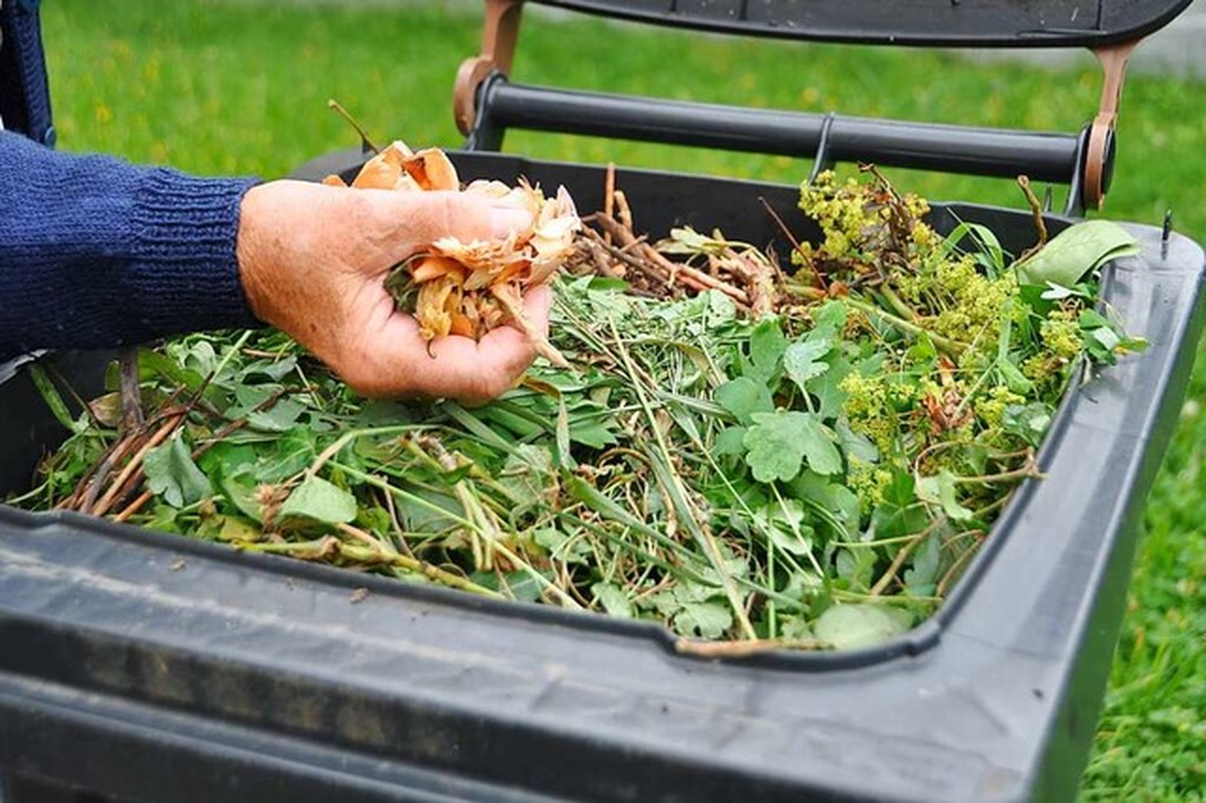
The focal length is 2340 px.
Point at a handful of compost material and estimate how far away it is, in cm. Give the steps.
Location: (473, 264)
Opposite edges: (368, 161), (568, 364)
Span in pixels = sqrt((568 - 368)**2 + (364 - 161)**2) = 285 px
Actual span ~ 11.4 cm
Distance = focal length * actual span / span in pixels = 2340 * 11.4 / 285 = 93.6 cm
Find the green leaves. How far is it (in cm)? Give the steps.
Location: (1076, 253)
Opposite edges: (1018, 276), (1129, 232)
Span in pixels = sqrt((1129 - 1018)**2 + (276 - 232)**2) = 119 px
Actual span ~ 5.7 cm
Distance = focal length * actual span / span in pixels = 2340 * 5.7 / 119 = 112.1 cm
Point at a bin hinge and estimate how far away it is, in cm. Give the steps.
Location: (1105, 123)
Opposite edges: (1091, 208), (1118, 44)
Span in pixels = sqrt((1118 - 1091)**2 + (208 - 44)**2) = 166 px
Actual span ~ 8.8 cm
Distance = focal length * actual span / span in pixels = 2340 * 8.8 / 166 = 124.0 cm
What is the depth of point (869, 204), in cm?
117.3
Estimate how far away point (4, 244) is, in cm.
92.4
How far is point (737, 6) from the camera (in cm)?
135.6
